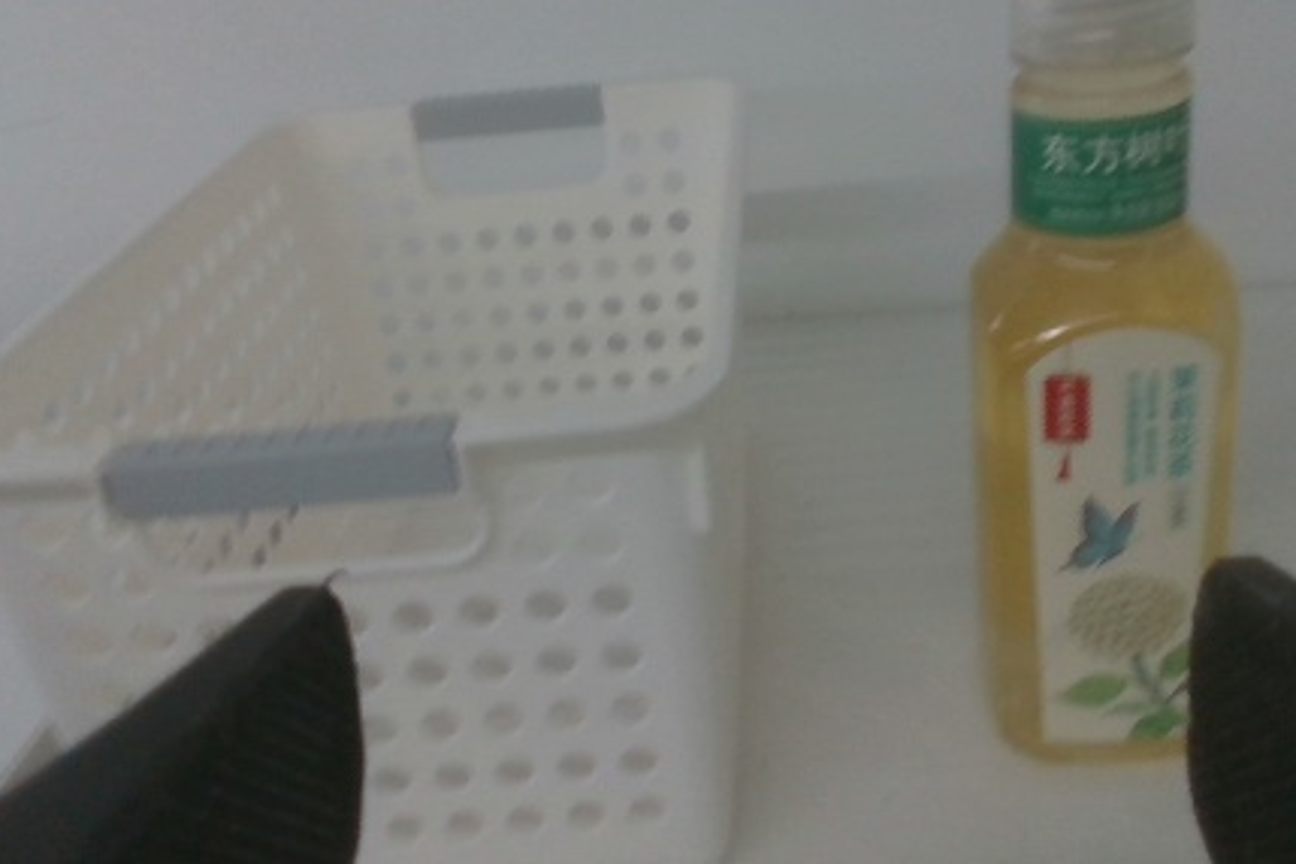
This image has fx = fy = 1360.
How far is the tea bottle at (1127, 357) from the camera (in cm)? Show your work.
Physical size ≈ 5.9 cm
Endpoints: (974, 357), (1237, 357)
Apparent size = 1237 - 974 = 263 px
Distance from the camera = focal length × physical size / apparent size = 1360 × 5.9 / 263 = 30.5 cm
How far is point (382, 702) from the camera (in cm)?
31.5
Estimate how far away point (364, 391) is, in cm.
54.3
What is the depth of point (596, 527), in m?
0.289
